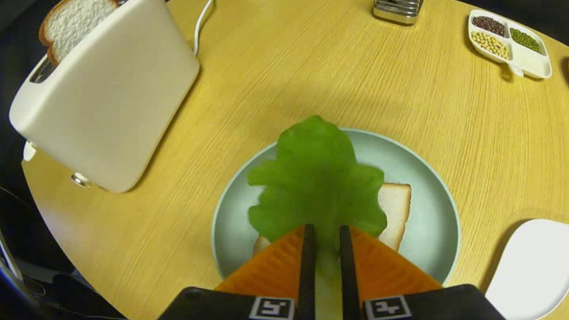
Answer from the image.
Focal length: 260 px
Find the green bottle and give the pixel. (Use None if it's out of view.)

None

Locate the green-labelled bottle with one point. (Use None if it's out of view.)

None

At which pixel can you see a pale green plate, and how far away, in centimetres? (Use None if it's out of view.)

(432,191), 19 centimetres

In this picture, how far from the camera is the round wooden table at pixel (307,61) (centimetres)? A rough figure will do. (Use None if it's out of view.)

32 centimetres.

